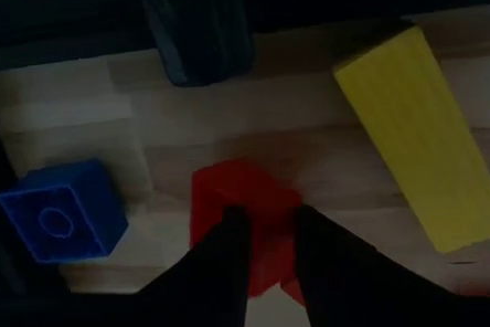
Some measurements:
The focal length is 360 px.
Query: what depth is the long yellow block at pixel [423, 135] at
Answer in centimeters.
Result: I'd say 10.0cm.
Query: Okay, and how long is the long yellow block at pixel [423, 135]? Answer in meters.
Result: Around 0.074m, longest side.
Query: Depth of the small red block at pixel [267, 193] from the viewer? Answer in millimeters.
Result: The camera is 120mm from the small red block at pixel [267, 193].
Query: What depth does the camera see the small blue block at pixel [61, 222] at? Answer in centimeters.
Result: I'd estimate 12.9cm.
